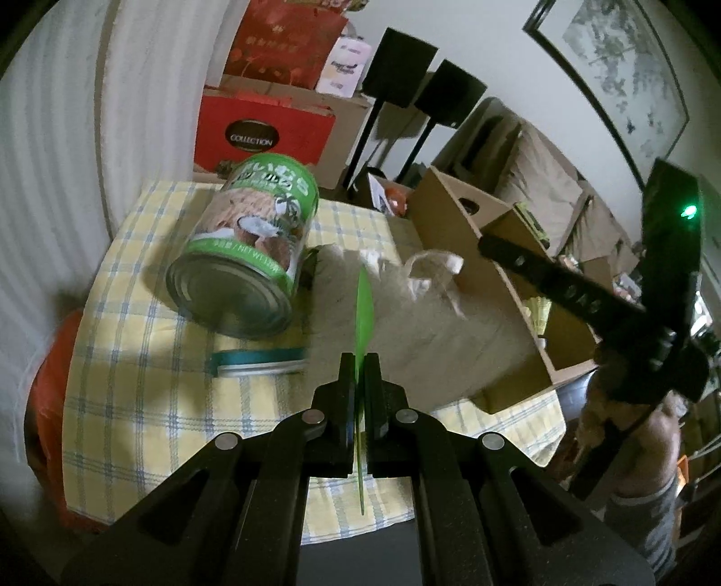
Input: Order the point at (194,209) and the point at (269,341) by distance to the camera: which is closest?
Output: the point at (269,341)
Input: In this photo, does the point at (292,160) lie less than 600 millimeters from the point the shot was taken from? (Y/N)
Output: Y
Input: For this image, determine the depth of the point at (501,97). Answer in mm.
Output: 847 millimeters
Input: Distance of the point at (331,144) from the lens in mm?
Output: 627 millimeters
